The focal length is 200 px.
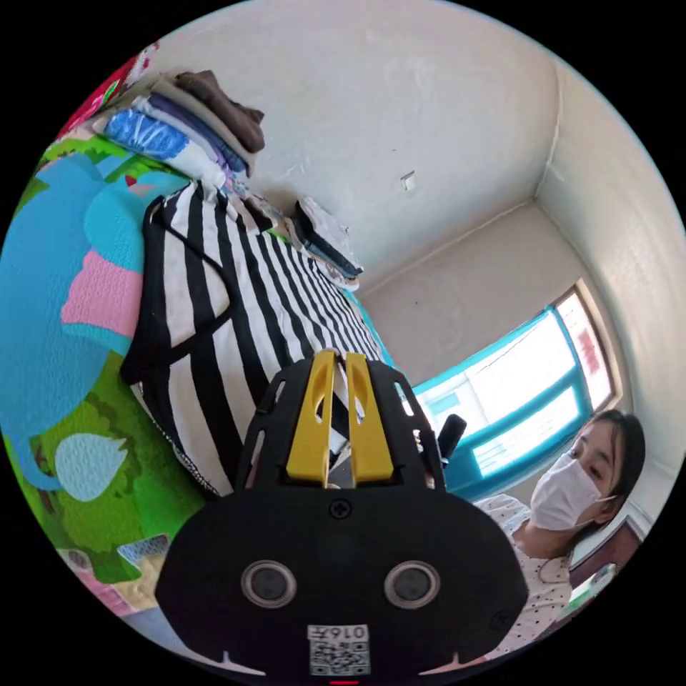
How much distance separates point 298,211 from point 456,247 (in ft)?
6.03

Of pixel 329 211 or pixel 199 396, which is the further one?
pixel 329 211

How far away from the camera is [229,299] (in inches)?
10.84

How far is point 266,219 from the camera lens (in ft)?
1.49

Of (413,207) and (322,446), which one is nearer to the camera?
(322,446)

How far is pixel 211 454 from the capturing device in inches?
5.53

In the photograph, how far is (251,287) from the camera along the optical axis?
34.1 cm

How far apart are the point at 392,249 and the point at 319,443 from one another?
1902 mm

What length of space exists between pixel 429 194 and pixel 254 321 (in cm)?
154.9

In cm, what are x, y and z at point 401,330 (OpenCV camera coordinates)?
(59.4, -20.0, 210.7)

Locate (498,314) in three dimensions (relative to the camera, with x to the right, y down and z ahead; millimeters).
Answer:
(1518, -340, 1643)

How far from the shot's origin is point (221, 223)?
13.67 inches

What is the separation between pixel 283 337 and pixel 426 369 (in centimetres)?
189.2

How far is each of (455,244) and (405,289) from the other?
0.79 metres

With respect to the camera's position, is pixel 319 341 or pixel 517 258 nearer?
pixel 319 341

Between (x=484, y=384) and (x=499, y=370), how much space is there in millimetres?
228

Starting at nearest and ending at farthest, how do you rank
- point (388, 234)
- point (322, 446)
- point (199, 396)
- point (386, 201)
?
point (322, 446) → point (199, 396) → point (386, 201) → point (388, 234)

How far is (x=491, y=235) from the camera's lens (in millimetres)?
1645

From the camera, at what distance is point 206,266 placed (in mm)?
259

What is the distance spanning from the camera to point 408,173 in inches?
35.94

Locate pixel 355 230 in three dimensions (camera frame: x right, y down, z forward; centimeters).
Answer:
(6.6, -83.4, 127.3)

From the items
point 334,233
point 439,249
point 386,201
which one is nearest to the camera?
point 334,233

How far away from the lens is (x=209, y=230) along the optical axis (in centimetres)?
30.0
